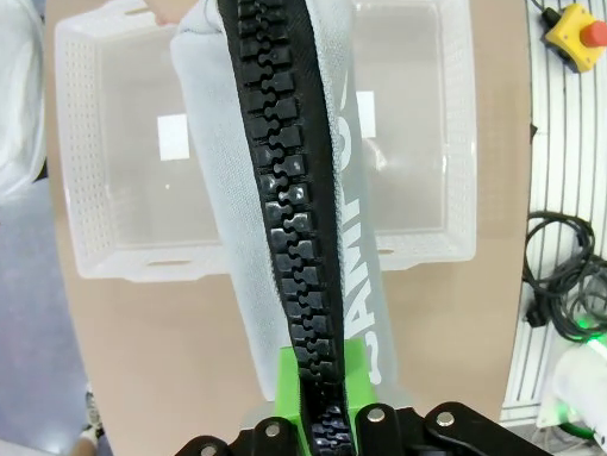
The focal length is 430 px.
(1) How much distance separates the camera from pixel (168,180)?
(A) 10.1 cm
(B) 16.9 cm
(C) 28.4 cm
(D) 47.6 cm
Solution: (D) 47.6 cm
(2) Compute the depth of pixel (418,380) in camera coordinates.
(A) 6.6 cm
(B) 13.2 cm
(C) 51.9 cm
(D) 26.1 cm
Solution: (C) 51.9 cm
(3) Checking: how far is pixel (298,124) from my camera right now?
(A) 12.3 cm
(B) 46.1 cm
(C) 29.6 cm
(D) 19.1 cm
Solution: (A) 12.3 cm
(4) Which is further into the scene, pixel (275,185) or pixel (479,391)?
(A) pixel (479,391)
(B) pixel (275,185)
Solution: (A) pixel (479,391)
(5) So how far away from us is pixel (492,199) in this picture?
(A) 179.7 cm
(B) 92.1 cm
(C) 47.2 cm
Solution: (C) 47.2 cm
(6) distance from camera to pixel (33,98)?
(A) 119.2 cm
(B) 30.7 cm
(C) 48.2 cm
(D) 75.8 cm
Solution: (C) 48.2 cm
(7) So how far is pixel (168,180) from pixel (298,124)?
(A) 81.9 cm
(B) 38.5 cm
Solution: (B) 38.5 cm
